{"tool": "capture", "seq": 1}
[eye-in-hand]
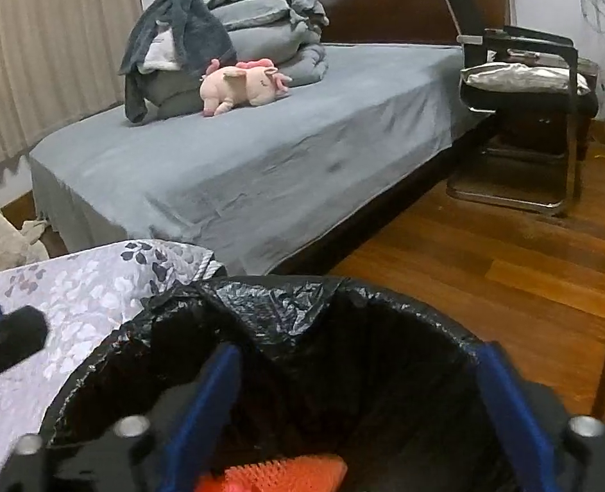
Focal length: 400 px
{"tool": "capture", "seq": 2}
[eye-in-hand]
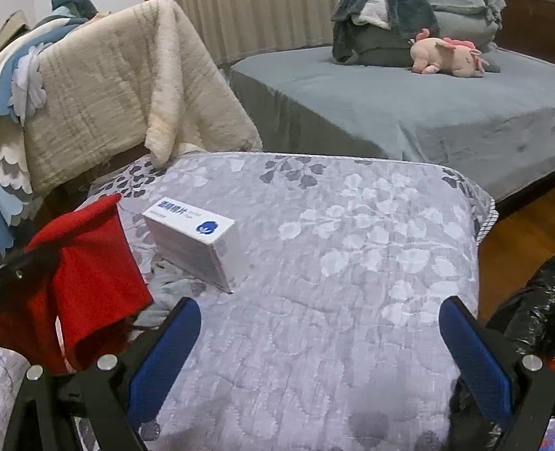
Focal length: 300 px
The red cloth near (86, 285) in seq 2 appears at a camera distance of 0.5 ft.
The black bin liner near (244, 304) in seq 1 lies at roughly 1.0 ft from the camera.
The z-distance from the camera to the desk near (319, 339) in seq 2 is 0.6 ft.
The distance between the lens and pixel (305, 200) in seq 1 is 3.4 ft.
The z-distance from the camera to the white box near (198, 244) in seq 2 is 0.7 ft.
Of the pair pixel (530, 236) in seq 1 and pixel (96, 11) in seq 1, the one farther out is pixel (96, 11) in seq 1.
